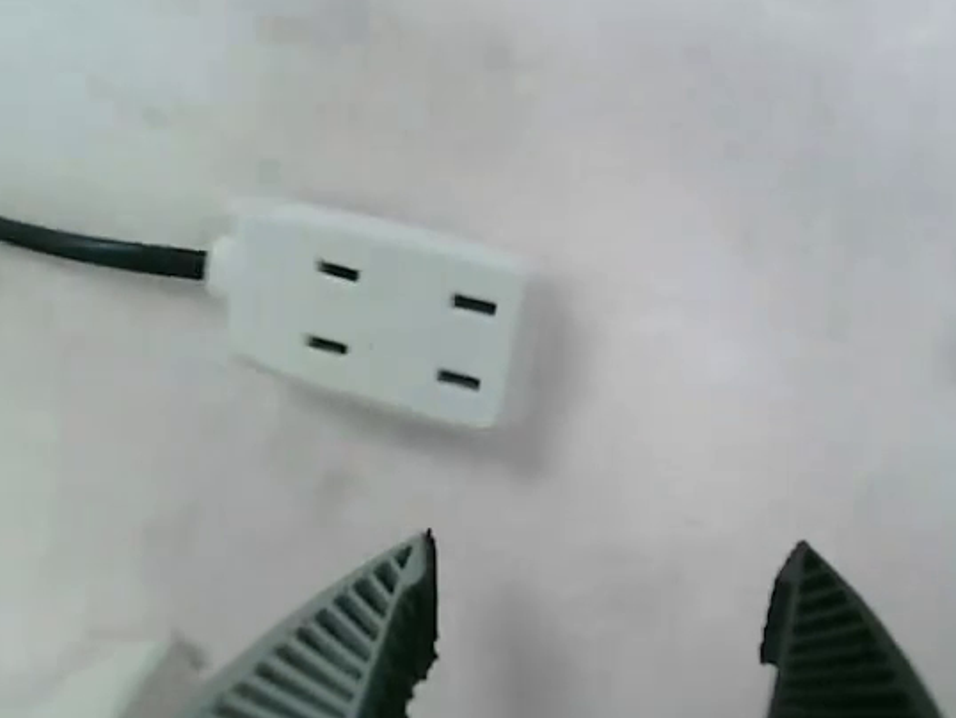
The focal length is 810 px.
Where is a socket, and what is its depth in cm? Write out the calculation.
Position in the image: (381, 315)
Endpoints: (208, 275), (516, 345)
Size in the image = sqrt((516 - 208)**2 + (345 - 275)**2) = 316 px
True size ~ 5.0 cm
Depth = focal length * true size / size in the image = 810 * 5.0 / 316 = 12.8 cm
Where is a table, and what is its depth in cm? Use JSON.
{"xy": [839, 201], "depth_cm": 11.8}
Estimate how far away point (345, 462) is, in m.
0.141
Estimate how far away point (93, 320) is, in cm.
13.6
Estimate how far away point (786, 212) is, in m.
0.120
